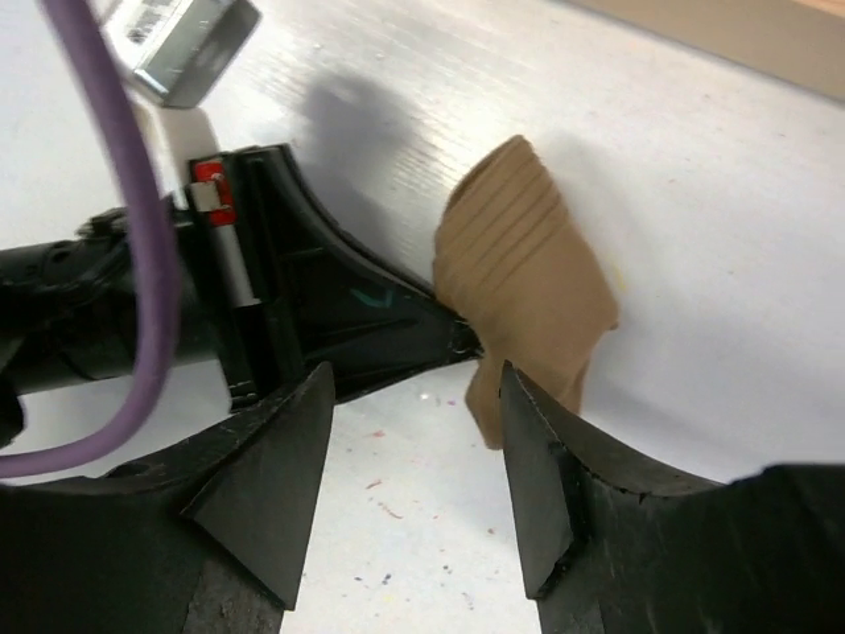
If the gripper moves 100 mm in the direction it points, is it still short of the plain tan-brown ribbed fabric sock at pixel (x=518, y=271), or not? (Y/N)
Answer:
N
Exercise: find the lateral displacement from the fingertips to the plain tan-brown ribbed fabric sock at pixel (x=518, y=271). I need it in millimetres.
Answer:
right by 37 mm
